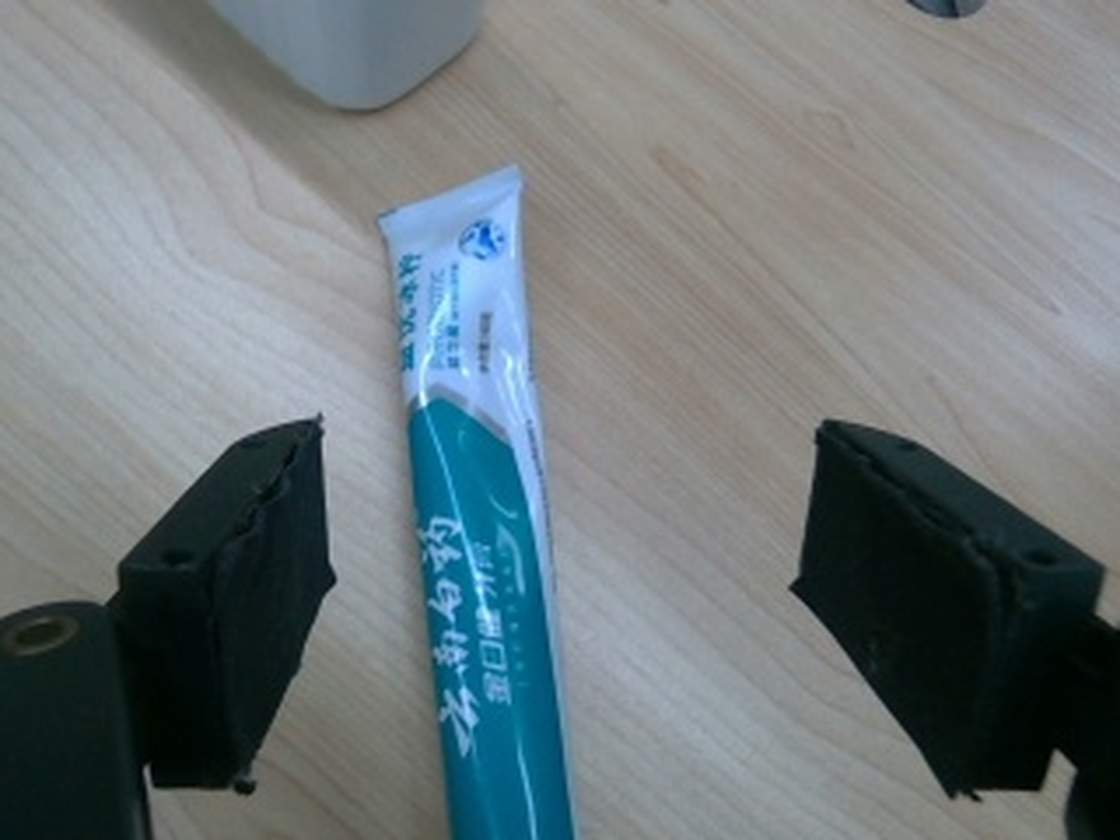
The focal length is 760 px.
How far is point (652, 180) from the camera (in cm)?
25.0
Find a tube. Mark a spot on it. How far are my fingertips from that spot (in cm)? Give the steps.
Where the fingertips would meet: pixel (562, 463), depth ≈ 11.2 cm
Tube: pixel (470, 526), depth ≈ 18.2 cm
Forward = object depth - fingertip depth = 18.2 - 11.2 = 7.0 cm
Right of the fingertips ≈ -1.6 cm
Down from the fingertips ≈ 1.9 cm
Total distance = sqrt(forward^2 + right^2 + down^2) = sqrt(7.0^2 + (-1.6)^2 + 1.9^2) = 7.4 cm
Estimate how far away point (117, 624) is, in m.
0.067
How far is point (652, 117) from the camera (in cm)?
25.8
